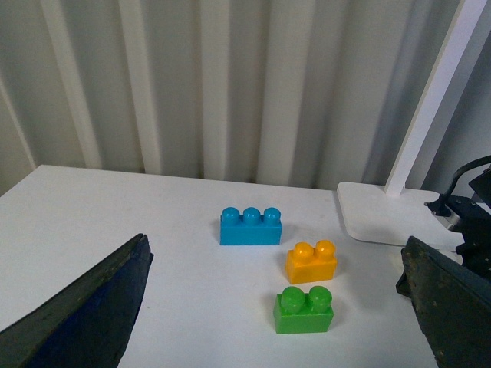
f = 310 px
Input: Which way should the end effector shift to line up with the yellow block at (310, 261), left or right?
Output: Right.
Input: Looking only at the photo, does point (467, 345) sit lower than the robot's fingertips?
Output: Yes.
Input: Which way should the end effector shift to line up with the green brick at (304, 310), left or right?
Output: Right.
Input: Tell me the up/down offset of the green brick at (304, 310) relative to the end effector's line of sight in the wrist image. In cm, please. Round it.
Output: Down: 24 cm.
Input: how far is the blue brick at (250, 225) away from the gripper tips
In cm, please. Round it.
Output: 38 cm.
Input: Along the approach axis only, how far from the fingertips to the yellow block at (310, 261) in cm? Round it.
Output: 23 cm.
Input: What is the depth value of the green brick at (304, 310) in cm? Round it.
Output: 36 cm.
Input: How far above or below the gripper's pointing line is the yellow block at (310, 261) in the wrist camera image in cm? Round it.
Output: Down: 23 cm.
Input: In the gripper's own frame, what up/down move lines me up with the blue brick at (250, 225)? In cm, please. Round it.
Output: Down: 22 cm.
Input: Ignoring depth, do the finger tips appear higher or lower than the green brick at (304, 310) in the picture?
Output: Higher.
